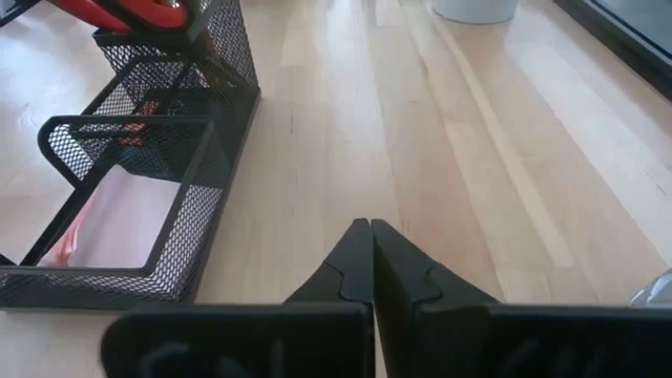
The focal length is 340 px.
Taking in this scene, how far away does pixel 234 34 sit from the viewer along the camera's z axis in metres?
0.253

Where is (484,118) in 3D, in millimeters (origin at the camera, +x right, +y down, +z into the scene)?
(123, -58, 279)

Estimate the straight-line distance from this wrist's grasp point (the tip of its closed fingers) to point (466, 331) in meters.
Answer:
0.064

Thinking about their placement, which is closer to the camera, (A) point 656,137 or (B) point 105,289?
(B) point 105,289

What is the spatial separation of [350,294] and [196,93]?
0.259 metres

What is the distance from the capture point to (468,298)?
0.063 m

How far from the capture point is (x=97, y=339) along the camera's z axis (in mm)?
174

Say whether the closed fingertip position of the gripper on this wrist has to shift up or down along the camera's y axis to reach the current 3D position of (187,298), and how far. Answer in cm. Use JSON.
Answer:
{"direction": "down", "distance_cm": 3.8}

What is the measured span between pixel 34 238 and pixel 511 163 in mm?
321

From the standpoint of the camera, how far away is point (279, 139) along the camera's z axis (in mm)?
272

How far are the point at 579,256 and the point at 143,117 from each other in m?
0.270

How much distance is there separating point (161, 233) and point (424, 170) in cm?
17.0

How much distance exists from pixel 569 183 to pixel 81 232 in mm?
301

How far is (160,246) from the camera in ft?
0.488

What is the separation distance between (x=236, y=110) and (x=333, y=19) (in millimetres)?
224

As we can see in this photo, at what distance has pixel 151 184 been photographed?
22.4 cm

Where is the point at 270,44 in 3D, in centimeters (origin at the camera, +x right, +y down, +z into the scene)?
(-7.1, -16.1, 38.0)

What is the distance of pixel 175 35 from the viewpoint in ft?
0.566

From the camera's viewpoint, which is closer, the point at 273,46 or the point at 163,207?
the point at 163,207

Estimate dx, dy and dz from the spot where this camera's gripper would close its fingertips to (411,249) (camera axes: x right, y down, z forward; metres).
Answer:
(0.009, -0.003, -0.021)

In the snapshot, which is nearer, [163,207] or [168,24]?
[168,24]

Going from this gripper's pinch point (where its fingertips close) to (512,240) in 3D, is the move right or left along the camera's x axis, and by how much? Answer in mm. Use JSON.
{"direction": "right", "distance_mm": 94}

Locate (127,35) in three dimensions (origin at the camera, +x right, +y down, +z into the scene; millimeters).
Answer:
(-106, -79, 174)

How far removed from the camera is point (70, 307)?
181 mm

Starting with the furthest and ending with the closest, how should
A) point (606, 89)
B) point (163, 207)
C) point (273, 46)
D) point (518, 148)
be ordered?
point (273, 46) → point (606, 89) → point (518, 148) → point (163, 207)

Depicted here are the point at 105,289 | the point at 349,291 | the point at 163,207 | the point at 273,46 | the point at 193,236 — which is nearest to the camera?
the point at 349,291

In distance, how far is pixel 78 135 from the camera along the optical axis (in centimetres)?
22.3
